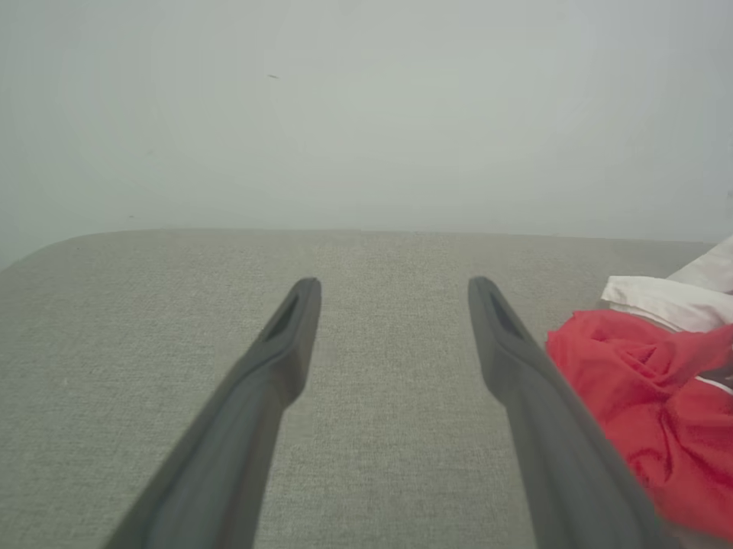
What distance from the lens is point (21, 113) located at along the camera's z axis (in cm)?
58.4

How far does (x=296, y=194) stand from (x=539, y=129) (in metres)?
0.42

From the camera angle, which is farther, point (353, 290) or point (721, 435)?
point (353, 290)

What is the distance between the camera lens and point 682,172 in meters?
0.61

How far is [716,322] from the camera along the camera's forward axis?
227 millimetres

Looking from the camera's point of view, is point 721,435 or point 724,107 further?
point 724,107

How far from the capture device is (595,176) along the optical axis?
62.1 centimetres

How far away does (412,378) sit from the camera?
265 mm

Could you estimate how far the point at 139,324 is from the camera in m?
0.32

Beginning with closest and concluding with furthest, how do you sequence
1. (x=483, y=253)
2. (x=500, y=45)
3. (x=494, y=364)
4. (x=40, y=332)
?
(x=494, y=364) → (x=40, y=332) → (x=483, y=253) → (x=500, y=45)

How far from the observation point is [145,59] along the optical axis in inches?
21.38

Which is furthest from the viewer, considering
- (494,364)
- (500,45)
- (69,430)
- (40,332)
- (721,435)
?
(500,45)

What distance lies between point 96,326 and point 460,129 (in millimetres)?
532

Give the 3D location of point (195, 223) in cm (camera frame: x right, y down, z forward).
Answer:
(-29.7, -9.0, 67.9)

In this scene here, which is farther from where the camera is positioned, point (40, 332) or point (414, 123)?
point (414, 123)

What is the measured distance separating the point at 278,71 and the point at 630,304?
1.777 ft

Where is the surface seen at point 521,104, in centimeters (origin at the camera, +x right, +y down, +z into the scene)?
(24.7, -27.4, 56.2)

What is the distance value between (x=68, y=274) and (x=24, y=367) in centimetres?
13.9

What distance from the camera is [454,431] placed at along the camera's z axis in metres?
0.23

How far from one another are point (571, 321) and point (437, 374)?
118mm

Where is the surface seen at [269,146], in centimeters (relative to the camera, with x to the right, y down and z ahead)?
(-15.4, -20.6, 60.5)

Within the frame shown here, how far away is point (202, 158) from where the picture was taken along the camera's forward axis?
61.8 cm

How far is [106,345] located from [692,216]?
93.2 cm
